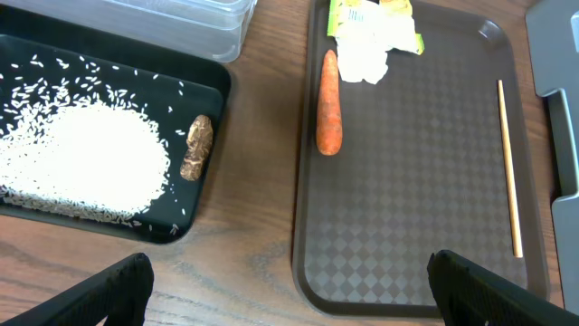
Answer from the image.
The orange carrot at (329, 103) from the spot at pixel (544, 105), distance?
13.4 inches

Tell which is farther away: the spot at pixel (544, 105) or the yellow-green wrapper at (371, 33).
The spot at pixel (544, 105)

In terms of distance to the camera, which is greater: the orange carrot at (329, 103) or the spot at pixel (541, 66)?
The spot at pixel (541, 66)

